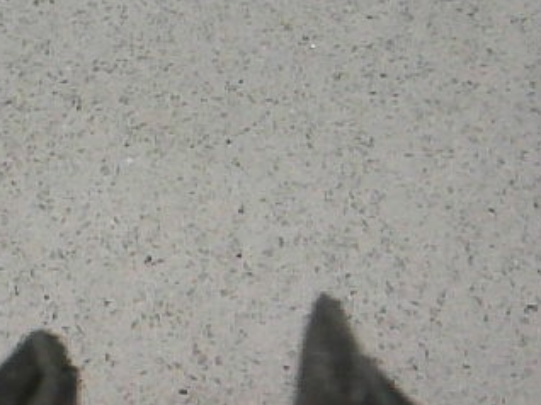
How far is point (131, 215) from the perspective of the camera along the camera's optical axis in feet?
1.034

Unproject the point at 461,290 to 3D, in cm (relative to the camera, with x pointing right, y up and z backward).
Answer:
(6.8, -3.1, -30.7)

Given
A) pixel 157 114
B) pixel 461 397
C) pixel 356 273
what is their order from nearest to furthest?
pixel 461 397, pixel 356 273, pixel 157 114

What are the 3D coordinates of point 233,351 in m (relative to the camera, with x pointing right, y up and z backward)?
(-0.013, -0.051, -0.288)

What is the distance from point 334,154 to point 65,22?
136 millimetres

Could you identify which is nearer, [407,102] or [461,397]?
[461,397]

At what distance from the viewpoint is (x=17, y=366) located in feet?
0.345

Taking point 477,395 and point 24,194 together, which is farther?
point 24,194

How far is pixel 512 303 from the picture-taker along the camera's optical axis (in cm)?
30.5

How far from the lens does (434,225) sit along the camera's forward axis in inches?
12.64

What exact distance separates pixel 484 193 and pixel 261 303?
0.099 m

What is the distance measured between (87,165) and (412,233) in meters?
0.129

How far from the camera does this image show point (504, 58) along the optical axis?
0.369m

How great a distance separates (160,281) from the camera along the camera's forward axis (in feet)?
0.986

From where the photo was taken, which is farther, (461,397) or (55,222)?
(55,222)

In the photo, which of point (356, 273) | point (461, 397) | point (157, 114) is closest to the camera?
point (461, 397)

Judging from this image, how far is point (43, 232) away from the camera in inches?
12.17

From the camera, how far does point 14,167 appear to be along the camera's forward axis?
0.324 meters

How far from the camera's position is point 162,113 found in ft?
1.127

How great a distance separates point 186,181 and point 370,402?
0.231 metres

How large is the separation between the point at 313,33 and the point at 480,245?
12.1cm

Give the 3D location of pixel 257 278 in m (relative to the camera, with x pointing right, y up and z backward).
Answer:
(-0.005, -0.028, -0.304)

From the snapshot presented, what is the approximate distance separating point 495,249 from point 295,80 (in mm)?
108
